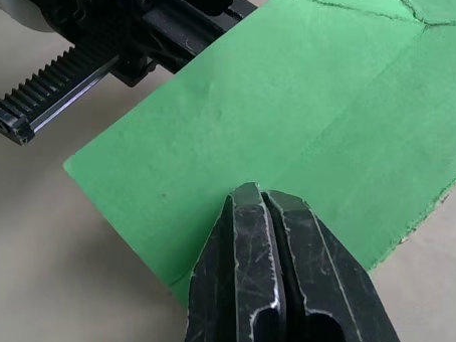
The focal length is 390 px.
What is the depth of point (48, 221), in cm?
13.8
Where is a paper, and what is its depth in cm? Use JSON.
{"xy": [360, 92], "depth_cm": 11.6}
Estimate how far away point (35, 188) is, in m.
0.154
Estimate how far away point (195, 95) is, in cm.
11.5
